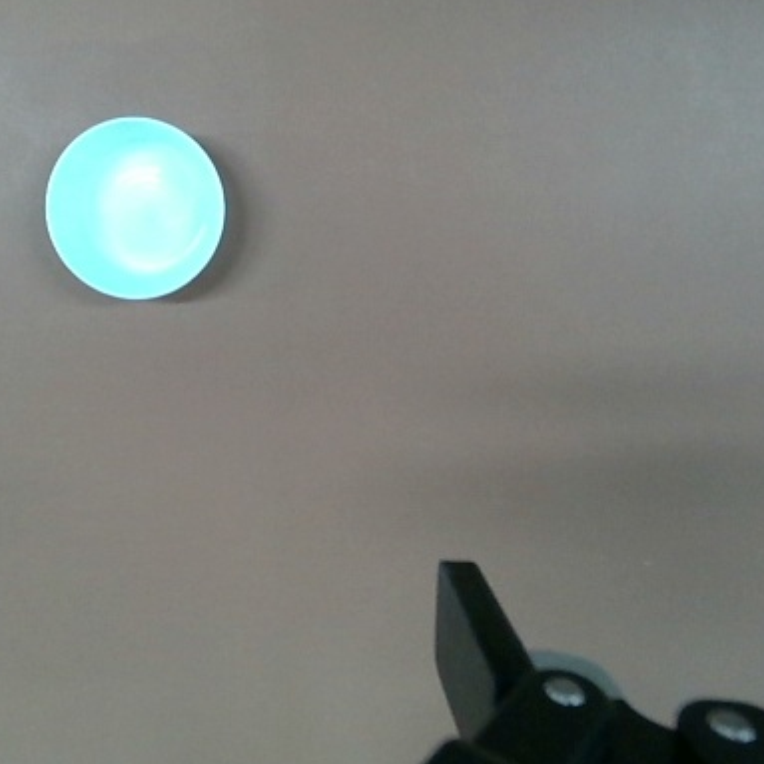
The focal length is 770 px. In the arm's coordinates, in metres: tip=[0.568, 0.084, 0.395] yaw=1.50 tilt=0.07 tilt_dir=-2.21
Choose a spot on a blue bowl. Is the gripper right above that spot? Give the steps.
Blue bowl: pixel (136, 188)
Spot straight below the gripper: (279, 336)
Offset right in the image ≈ -0.099 m
Offset up in the image ≈ 0.105 m
Image right, in the arm's axes = (cos(yaw), sin(yaw)) = (cos(1.50), sin(1.50)) = (0.071, 0.997)
Image up, in the arm's axes = (-sin(yaw), cos(yaw)) = (-0.997, 0.071)
Move = offset right × image right + offset up × image up = -0.099 × (0.071, 0.997) + 0.105 × (-0.997, 0.071) = (-0.112, -0.091) m
Target = tip + move = (0.568, 0.084) + (-0.112, -0.091) = (0.456, -0.007) m
Distance to move = √((-0.112)² + (-0.091)²) = 0.144 m
Lined up (within 0.02 m)? 0.144 ≥ 0.02, so no
